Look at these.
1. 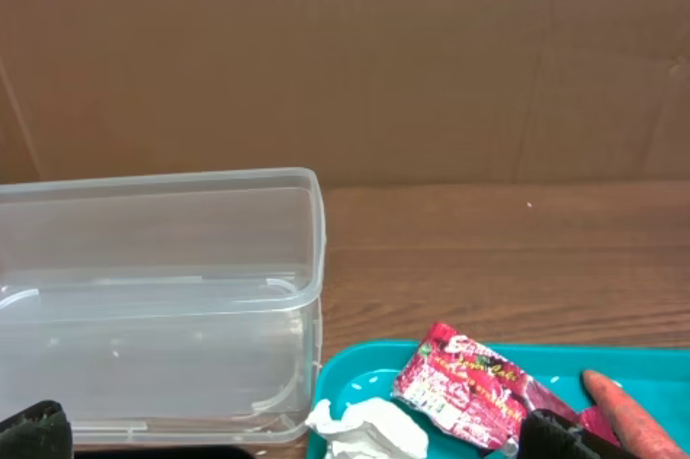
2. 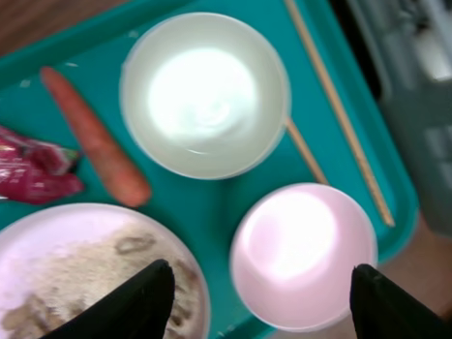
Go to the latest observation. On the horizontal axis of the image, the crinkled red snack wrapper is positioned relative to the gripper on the left.
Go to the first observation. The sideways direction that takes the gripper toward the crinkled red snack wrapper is right.
